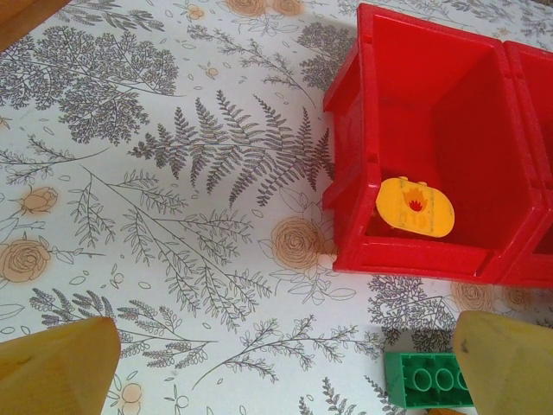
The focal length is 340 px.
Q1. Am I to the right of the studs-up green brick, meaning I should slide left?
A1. no

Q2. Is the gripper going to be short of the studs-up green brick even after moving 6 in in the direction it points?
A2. no

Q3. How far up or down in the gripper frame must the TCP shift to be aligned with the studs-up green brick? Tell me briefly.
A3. Shift 5 in down to line up.

